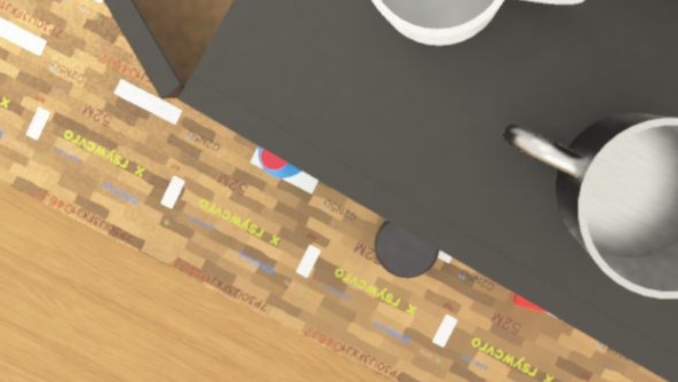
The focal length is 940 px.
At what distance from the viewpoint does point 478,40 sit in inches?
18.75

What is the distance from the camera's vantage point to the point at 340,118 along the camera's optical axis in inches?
19.25

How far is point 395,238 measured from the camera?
1.208 metres

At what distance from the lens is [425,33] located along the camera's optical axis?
15.68 inches

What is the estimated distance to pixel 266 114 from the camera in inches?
19.42

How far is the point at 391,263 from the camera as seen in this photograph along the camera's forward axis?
121.2 cm

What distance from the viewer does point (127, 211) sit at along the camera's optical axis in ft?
4.202

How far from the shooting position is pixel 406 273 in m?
1.211

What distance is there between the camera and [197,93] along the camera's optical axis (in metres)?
0.496

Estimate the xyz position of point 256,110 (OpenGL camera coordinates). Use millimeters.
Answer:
(-43, 42, -494)
